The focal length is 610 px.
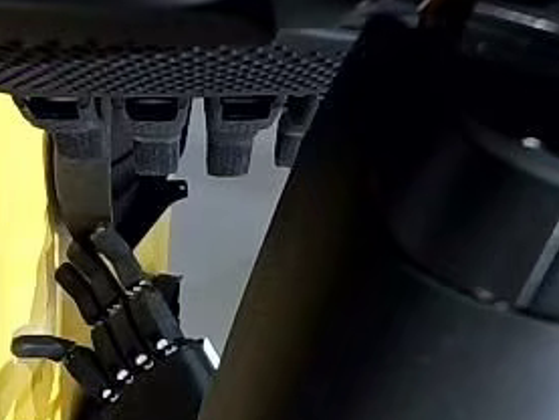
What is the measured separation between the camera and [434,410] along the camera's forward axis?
0.07 metres

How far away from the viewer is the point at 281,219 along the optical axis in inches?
2.91

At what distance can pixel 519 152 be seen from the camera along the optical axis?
56 mm

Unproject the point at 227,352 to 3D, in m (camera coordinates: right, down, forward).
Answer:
(-0.007, 0.019, 0.082)

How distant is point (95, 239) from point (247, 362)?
0.35m

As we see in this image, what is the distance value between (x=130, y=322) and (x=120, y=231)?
0.07m

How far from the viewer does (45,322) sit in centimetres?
40.9

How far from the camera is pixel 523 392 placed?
0.215 ft

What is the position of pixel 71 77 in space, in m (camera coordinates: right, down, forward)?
(-0.031, -0.020, 0.089)

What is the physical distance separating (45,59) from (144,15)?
2.8 cm

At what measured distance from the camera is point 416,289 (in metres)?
0.06

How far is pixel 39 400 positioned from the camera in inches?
16.23

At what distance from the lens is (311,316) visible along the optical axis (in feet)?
0.23

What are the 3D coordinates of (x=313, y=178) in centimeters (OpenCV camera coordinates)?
(0.4, -0.3, 7.0)

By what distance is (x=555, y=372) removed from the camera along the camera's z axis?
6.5cm

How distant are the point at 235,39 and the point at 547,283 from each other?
0.04m

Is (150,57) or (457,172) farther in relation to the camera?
(150,57)

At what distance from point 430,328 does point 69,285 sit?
1.231ft
